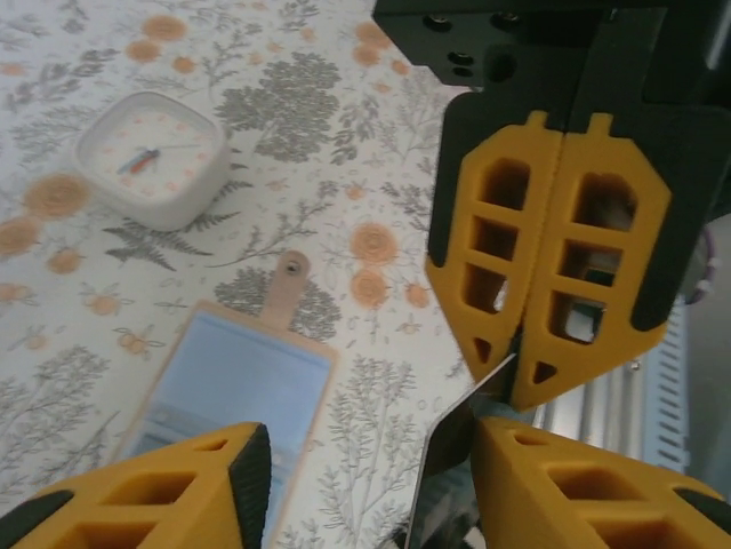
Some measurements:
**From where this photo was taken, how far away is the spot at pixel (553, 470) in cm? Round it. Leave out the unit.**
7

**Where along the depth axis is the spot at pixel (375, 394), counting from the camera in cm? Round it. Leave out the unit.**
31

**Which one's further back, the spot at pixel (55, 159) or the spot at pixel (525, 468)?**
spot at pixel (55, 159)

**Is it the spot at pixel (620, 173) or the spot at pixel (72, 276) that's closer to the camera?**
spot at pixel (620, 173)

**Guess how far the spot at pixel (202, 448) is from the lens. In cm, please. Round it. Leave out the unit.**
8

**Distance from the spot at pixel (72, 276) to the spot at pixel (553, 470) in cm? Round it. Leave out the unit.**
32

